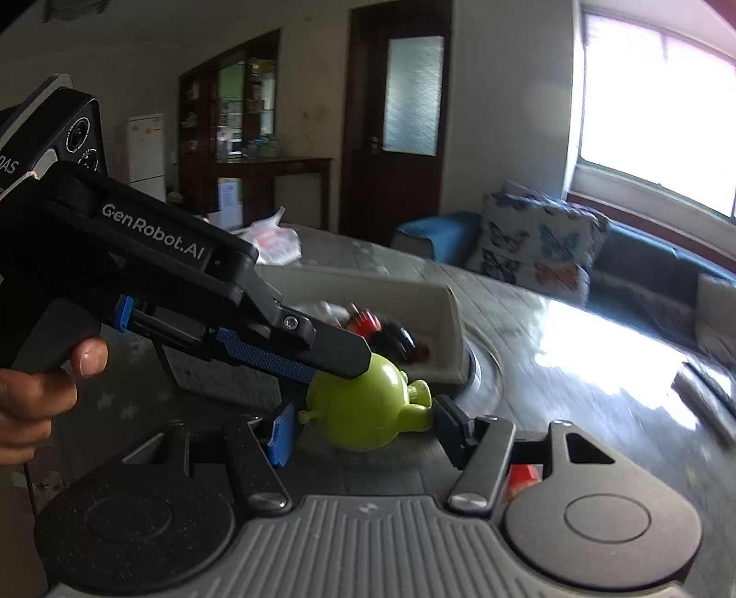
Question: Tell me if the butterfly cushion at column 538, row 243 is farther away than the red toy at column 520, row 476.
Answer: yes

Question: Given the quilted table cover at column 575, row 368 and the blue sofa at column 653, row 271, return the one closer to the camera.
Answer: the quilted table cover

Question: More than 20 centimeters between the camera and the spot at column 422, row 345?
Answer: yes

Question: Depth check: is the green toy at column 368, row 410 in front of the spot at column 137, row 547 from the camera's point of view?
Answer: no

